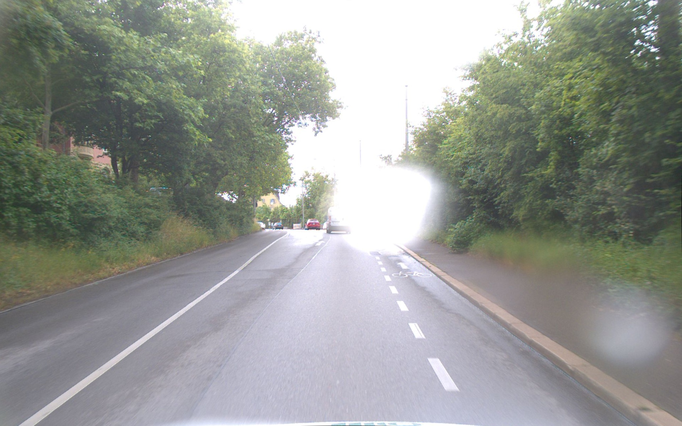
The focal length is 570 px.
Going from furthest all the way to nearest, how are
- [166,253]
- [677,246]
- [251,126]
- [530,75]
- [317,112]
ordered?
[317,112] → [251,126] → [166,253] → [530,75] → [677,246]

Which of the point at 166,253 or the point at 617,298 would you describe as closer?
the point at 617,298

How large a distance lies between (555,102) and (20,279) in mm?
11445

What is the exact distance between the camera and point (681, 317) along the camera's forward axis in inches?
263

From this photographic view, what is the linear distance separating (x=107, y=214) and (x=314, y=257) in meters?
6.92

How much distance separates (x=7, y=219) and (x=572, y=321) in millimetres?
12764

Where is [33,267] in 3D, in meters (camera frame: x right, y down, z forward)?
(-6.80, 1.20, 12.45)

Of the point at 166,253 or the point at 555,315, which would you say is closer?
the point at 555,315

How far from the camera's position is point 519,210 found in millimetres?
15179

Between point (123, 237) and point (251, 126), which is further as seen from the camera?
point (251, 126)

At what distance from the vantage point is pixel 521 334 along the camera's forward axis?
7179 millimetres

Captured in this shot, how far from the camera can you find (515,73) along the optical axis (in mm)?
16832

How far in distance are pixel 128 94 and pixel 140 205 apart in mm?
4611

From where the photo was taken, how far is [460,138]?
2186cm

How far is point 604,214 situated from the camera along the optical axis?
10730 millimetres

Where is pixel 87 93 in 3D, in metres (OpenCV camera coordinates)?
(-10.09, -4.30, 22.36)

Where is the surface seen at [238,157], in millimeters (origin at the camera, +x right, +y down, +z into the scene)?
(-6162, -2829, 32667)

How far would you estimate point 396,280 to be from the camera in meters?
13.2

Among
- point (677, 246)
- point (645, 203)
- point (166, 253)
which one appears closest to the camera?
point (677, 246)

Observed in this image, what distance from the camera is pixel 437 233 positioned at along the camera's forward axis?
88.9ft

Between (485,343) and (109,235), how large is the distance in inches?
571

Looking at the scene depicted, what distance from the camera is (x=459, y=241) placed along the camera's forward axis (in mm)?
19596

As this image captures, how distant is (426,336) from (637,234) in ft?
16.0
